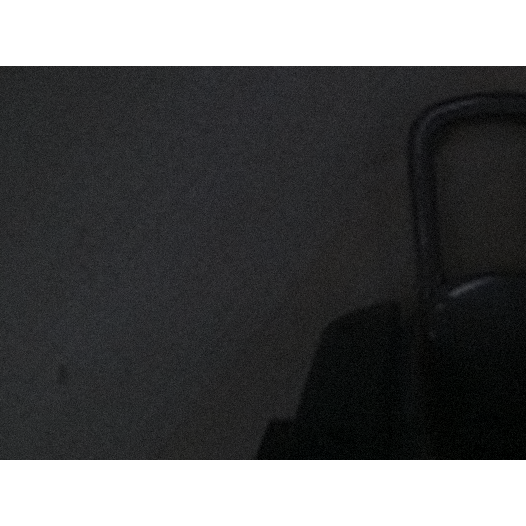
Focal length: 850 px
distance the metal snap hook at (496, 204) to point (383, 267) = 17 millimetres
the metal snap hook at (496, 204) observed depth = 107 millimetres
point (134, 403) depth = 114 millimetres
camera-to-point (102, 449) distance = 114 millimetres
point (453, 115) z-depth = 104 millimetres
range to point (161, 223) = 112 millimetres
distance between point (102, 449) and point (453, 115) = 62 millimetres
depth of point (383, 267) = 109 millimetres
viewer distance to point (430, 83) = 107 millimetres
